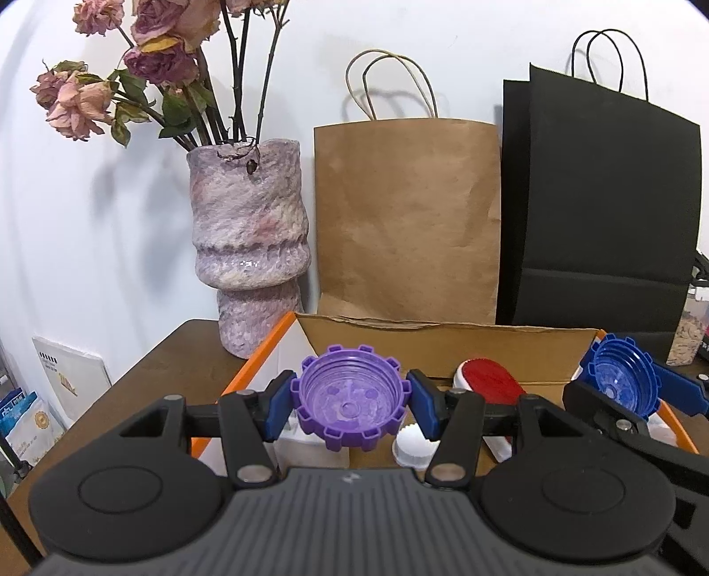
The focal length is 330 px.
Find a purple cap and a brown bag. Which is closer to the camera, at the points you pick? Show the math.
Purple cap: pixel (350, 397), depth ≈ 14.3 cm
Brown bag: pixel (407, 195), depth ≈ 32.2 cm
Compare the depths: 14.3 < 32.2
Closer to the camera: purple cap
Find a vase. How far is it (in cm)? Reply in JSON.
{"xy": [249, 231], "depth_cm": 29.8}
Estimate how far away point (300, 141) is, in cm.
37.5
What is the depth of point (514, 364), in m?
0.30
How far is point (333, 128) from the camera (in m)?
0.33
